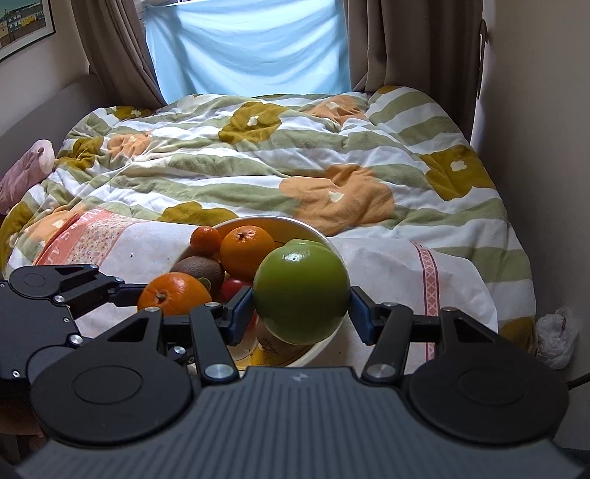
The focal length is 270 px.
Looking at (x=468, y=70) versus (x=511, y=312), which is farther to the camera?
(x=468, y=70)

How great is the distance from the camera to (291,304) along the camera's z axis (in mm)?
123

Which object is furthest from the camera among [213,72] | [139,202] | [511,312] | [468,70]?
[213,72]

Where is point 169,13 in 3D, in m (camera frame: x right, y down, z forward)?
(-0.746, -1.231, 1.094)

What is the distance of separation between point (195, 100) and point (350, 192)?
3.219 feet

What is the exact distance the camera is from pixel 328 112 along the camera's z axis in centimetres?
98.0

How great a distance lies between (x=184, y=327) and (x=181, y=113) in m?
1.352

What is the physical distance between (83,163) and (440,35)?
5.391ft

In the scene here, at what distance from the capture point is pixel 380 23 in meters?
0.821

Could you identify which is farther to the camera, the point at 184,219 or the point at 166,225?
the point at 184,219

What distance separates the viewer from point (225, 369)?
57 mm

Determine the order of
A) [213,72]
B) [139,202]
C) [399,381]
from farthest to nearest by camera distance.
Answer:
[213,72]
[139,202]
[399,381]

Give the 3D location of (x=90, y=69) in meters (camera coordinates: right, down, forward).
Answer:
(-1.339, -1.016, 1.166)

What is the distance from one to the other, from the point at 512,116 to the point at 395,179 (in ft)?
2.018

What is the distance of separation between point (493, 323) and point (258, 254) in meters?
0.254

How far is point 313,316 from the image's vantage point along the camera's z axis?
12.3cm

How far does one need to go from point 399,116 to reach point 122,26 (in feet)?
4.993

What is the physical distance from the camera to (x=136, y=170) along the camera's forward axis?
0.873m

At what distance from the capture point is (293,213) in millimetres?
644

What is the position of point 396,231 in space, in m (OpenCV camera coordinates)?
(0.216, 0.011, 0.578)

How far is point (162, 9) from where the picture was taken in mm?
1072

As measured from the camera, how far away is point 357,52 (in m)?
1.005
